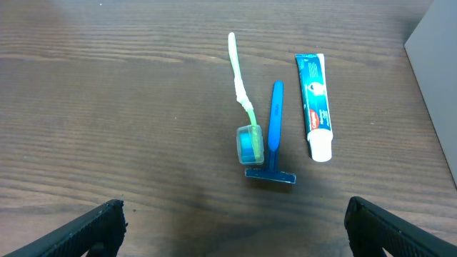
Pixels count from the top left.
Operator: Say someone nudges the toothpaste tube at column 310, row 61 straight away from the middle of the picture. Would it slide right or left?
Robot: right
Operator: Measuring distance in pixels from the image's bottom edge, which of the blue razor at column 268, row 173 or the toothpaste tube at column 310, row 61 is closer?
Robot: the blue razor
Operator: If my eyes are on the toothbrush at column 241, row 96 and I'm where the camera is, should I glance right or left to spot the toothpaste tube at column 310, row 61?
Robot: right
